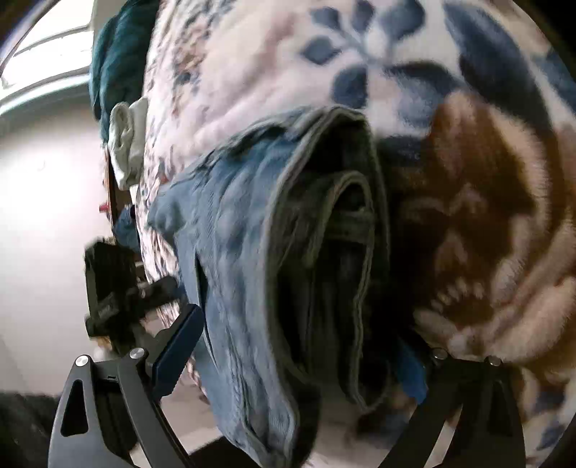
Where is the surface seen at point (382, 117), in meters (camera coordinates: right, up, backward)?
(0.058, 0.079, -0.118)

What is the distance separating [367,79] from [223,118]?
0.194 m

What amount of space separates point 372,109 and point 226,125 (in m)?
0.187

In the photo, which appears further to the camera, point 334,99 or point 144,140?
point 144,140

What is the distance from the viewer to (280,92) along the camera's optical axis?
171 mm

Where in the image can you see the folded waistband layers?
(323, 252)

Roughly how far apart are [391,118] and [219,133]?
0.218m

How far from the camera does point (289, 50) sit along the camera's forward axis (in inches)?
5.95

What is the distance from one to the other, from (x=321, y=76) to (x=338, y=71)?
1.6 centimetres

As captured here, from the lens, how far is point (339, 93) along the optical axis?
134 millimetres

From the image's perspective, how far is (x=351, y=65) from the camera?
0.392 ft

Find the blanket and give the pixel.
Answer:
[485, 180]

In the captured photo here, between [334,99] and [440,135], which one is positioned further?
[334,99]

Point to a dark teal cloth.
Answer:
[115, 61]

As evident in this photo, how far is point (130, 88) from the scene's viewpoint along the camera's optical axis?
0.642 meters

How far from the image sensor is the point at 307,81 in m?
0.148

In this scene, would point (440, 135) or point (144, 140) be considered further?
point (144, 140)

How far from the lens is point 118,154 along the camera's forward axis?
627mm

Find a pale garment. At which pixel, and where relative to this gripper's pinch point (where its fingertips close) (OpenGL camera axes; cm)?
[127,140], offset (-64.7, 43.2, -50.7)

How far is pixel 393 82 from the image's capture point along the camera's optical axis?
105 millimetres

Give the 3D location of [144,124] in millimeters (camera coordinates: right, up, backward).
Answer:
(-577, 456, -643)
